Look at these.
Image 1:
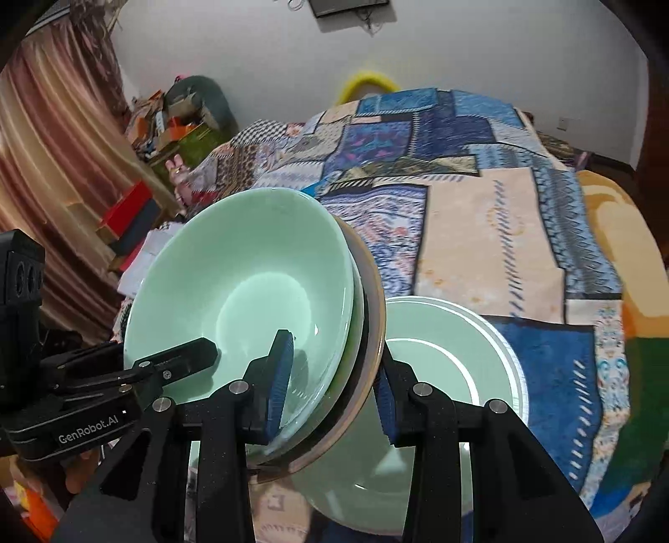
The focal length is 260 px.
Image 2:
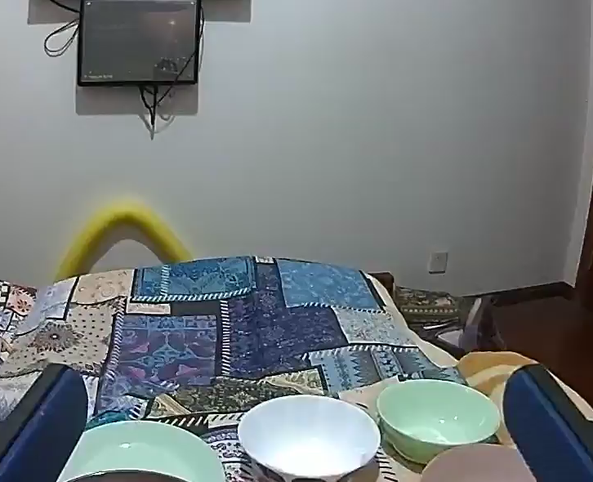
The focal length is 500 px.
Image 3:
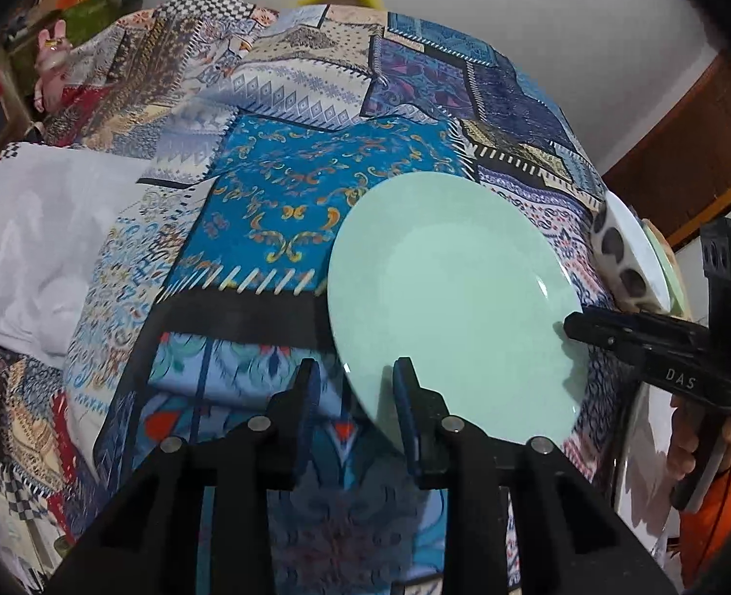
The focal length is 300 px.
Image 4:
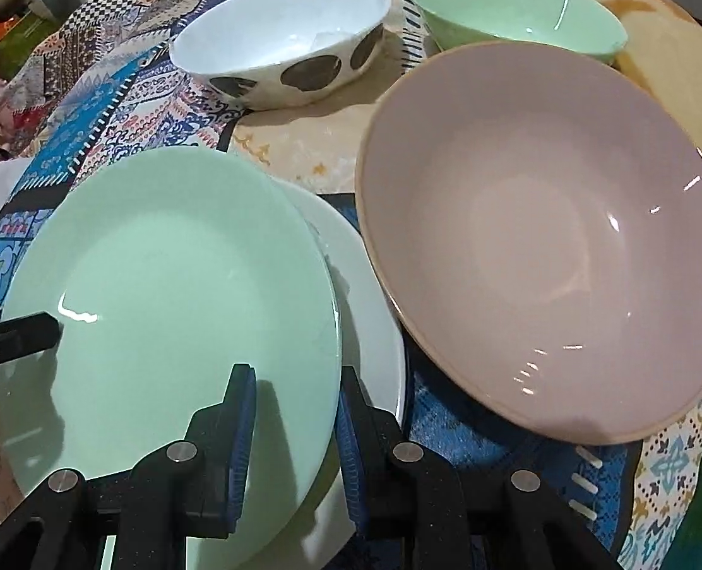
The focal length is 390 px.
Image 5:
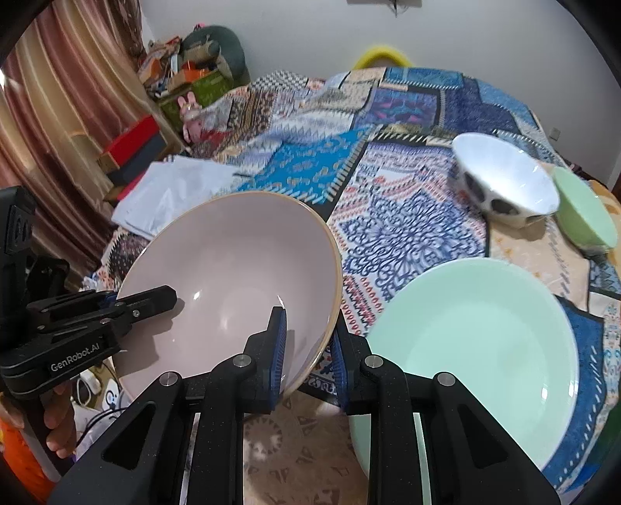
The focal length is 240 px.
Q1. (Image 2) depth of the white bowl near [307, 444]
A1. About 50.5 centimeters.

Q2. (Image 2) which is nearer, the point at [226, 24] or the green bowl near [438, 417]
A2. The green bowl near [438, 417] is closer.

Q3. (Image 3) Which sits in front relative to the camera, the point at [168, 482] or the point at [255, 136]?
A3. It looks like the point at [168, 482] is nearer.

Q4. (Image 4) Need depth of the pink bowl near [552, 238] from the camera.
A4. Estimated at 15.0 centimeters.

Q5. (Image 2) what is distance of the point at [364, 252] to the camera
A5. Depth: 192.0 centimeters.

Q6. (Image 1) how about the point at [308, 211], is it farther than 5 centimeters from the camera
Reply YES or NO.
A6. YES

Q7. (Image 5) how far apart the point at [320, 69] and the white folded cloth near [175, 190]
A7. It's about 119.7 centimeters.

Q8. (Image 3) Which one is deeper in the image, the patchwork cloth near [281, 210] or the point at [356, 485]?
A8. That would be the patchwork cloth near [281, 210].

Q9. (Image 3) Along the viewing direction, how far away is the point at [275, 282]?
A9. The camera is 13.9 centimeters from the point at [275, 282].

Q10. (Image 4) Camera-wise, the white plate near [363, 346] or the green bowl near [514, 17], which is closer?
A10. Looks like the white plate.

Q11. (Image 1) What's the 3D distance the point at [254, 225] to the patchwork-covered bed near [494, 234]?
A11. ~24.7 centimeters

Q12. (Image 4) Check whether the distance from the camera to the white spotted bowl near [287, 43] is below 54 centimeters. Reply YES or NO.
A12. YES

